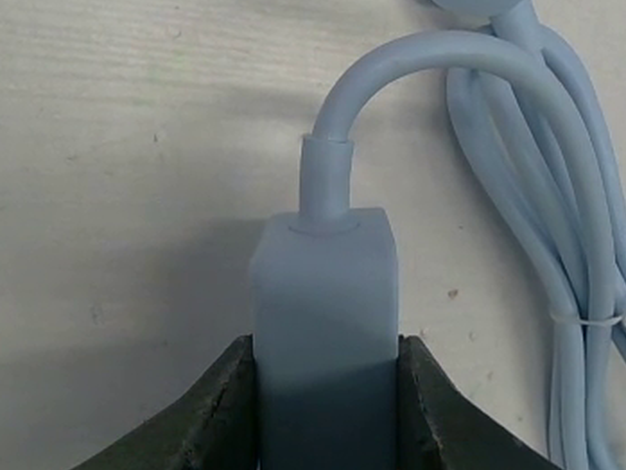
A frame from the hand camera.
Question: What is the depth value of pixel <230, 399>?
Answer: About 110 millimeters.

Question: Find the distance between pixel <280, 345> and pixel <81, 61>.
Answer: About 83 millimeters.

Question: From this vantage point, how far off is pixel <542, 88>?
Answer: About 162 millimeters.

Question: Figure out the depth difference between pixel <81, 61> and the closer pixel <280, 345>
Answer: About 38 millimeters.

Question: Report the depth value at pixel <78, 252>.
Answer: About 165 millimeters.

